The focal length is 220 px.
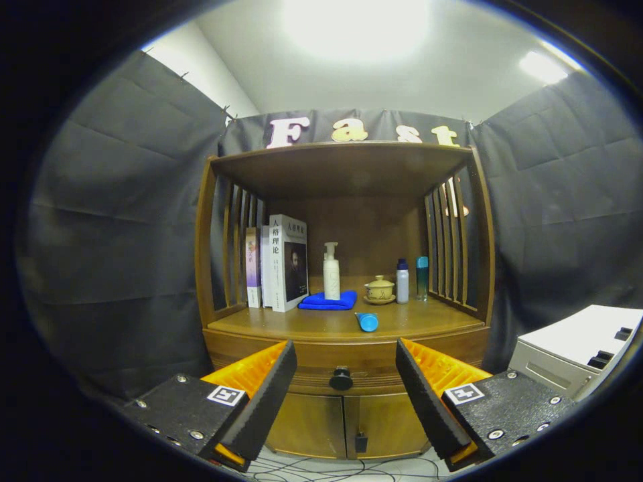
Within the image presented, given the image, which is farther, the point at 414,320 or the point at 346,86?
the point at 346,86

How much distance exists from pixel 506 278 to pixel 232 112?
2.242m

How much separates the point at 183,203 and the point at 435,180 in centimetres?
109.0

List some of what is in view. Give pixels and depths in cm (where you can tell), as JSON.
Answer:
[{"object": "small blue cylinder", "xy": [367, 321], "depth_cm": 34.4}, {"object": "blue cloth", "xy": [323, 304], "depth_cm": 52.7}, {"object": "lidded teacup", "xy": [379, 290], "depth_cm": 53.8}, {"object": "countertop stand books", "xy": [278, 263], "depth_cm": 51.3}, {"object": "white box", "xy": [579, 348]}, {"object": "white pump bottle", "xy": [331, 270], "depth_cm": 58.3}]

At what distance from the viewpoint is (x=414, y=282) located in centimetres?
63.0

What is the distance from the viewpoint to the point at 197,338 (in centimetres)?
83.3

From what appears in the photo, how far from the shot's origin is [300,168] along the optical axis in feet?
1.517

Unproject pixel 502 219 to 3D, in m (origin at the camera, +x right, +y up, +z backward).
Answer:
(1.016, 0.154, -0.926)

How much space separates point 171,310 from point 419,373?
103.2 centimetres

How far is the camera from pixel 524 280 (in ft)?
2.458

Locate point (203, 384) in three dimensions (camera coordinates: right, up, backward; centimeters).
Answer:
(-5.6, -7.1, -6.5)

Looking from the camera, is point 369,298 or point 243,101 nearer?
point 369,298

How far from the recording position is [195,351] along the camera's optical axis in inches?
31.16

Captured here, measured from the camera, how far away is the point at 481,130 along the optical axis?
3.384 ft

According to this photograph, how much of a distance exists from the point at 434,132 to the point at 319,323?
4.857 feet

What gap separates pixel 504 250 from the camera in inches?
35.35

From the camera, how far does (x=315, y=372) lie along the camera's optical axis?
0.308 meters

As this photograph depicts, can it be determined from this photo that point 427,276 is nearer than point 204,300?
No
